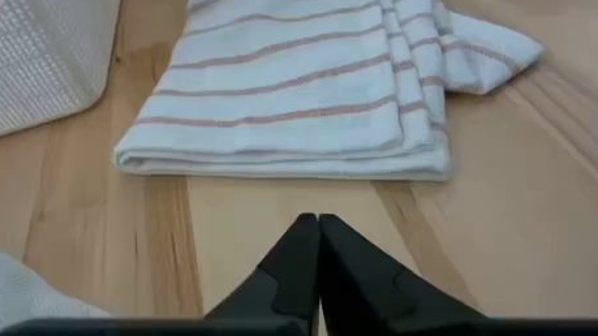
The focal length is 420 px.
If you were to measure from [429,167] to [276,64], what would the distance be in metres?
0.12

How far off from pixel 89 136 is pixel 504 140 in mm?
252

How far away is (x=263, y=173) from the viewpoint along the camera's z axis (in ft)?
0.75

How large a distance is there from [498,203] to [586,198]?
0.121ft

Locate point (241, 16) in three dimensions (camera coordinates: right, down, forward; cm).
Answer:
(-4.2, -11.1, 30.5)

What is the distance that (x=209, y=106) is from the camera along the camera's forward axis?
0.852 ft

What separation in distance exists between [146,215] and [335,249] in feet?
0.54

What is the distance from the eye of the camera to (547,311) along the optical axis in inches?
6.42

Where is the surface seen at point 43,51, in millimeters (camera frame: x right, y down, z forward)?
(-159, -73, 252)

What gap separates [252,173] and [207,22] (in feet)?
0.49

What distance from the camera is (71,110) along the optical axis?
0.29 meters

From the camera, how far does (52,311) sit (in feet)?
0.60

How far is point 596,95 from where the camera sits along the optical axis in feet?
0.75

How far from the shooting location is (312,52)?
0.27m

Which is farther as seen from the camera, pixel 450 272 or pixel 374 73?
pixel 374 73

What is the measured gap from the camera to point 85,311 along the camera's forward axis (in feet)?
0.60

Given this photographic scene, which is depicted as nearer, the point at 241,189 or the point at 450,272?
the point at 450,272

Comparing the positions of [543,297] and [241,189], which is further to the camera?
[241,189]

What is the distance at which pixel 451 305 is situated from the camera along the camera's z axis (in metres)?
0.06

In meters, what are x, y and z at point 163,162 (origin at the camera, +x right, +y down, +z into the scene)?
(-0.077, -0.003, 0.235)

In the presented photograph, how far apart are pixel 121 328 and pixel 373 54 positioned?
0.25m
